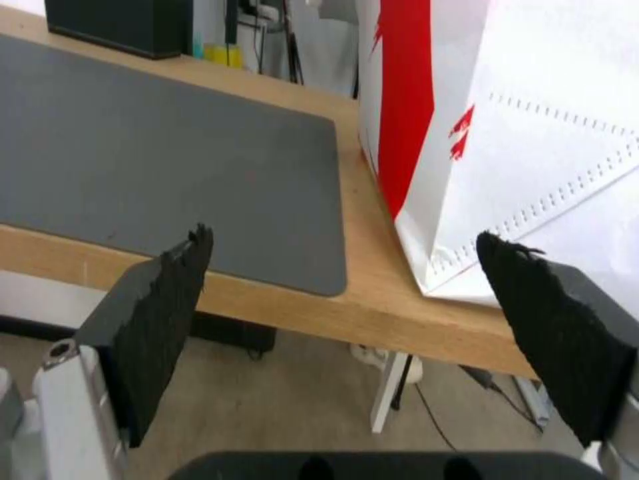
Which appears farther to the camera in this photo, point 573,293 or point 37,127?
point 37,127

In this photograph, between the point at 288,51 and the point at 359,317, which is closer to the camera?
the point at 359,317

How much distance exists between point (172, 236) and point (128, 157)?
4.63 inches

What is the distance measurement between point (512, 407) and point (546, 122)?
4.604 ft

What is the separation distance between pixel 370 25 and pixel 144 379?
0.821ft

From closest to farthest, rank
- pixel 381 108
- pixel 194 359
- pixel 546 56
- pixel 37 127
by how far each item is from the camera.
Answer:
1. pixel 546 56
2. pixel 381 108
3. pixel 37 127
4. pixel 194 359

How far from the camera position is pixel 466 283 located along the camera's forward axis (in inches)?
7.86

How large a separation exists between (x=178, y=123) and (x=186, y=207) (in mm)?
170

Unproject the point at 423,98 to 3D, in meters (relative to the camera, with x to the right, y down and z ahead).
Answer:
(0.066, -0.066, 0.202)

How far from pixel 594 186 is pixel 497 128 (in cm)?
6.0

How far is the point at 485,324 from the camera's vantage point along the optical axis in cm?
19.8

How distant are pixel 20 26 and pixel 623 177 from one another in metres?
0.88

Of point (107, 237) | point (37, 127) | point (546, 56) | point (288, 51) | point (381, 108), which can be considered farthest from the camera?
point (288, 51)

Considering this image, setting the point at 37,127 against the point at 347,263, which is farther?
the point at 37,127

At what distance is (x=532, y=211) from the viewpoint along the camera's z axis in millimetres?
185

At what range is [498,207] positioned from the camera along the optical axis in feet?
0.62

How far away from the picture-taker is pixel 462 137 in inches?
7.25

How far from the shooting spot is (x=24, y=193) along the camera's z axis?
0.715ft

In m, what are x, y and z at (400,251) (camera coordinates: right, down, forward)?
(0.063, 0.008, 0.251)

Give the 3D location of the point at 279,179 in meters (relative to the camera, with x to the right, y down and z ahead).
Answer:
(-0.038, -0.042, 0.313)

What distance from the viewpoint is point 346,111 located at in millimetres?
635

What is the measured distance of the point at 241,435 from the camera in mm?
977

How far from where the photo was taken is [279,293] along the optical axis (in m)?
0.19
